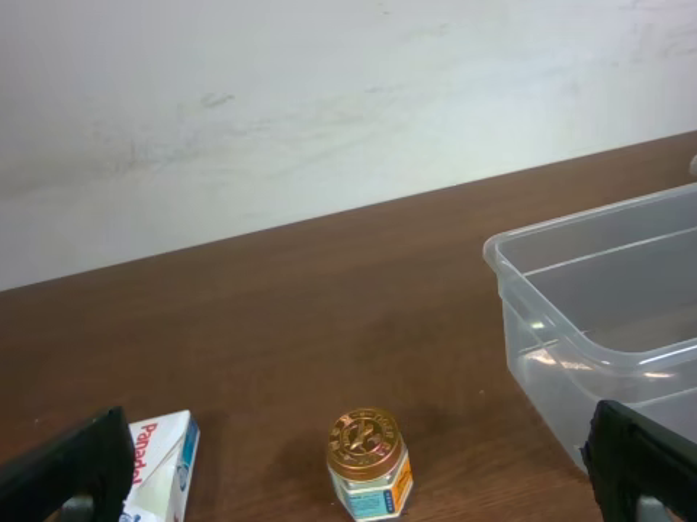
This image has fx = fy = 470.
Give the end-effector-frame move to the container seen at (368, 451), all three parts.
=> Right by 0.002 m; down by 0.117 m; forward by 0.099 m
